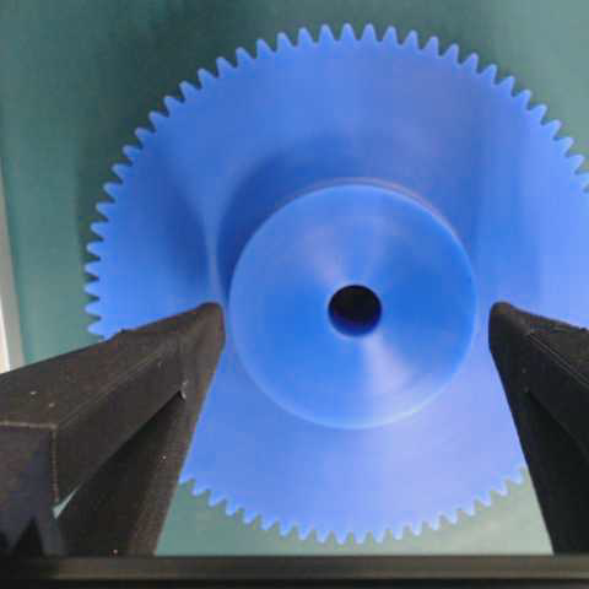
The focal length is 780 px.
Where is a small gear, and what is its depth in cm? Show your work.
Position in the image: (349, 288)
Edges: (223, 59), (490, 496)
Apparent size = sqrt((490 - 223)**2 + (496 - 59)**2) = 512 px
True size ~ 11.4 cm
Depth = focal length * true size / apparent size = 780 * 11.4 / 512 = 17.4 cm
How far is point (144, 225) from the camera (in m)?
0.159
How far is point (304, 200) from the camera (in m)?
0.151
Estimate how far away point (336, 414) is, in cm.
16.0
